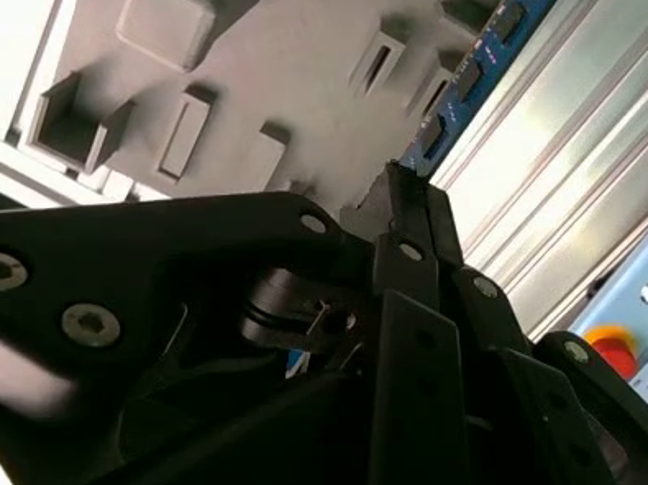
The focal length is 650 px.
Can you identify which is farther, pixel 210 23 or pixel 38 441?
pixel 210 23

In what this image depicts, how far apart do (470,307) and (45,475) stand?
0.075 meters

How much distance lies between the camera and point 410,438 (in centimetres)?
7.5

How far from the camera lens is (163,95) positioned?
378mm

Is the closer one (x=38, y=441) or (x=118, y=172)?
(x=38, y=441)

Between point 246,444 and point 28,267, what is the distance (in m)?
0.033

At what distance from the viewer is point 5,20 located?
372 mm

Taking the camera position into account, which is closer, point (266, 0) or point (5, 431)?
point (5, 431)

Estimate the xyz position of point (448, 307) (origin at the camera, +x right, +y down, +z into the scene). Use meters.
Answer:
(0.023, 0.012, 0.120)

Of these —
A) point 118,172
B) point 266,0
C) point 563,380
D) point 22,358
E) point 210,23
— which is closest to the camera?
point 22,358

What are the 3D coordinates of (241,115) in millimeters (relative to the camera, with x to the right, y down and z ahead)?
(-47, -73, 379)

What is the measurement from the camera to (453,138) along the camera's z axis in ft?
0.534

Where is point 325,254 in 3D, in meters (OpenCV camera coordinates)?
(0.000, 0.002, 0.110)

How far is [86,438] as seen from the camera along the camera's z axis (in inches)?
2.87

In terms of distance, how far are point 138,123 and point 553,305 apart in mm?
288

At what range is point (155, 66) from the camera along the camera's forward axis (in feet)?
1.216

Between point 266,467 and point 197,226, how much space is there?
0.041m

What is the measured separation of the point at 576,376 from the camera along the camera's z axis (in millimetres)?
113

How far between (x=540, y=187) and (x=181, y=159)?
21.5cm

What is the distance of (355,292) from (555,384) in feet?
0.119

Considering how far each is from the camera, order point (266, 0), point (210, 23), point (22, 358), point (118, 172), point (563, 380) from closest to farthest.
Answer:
point (22, 358)
point (563, 380)
point (210, 23)
point (266, 0)
point (118, 172)

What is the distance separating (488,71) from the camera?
162mm

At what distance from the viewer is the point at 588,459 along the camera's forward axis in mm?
83
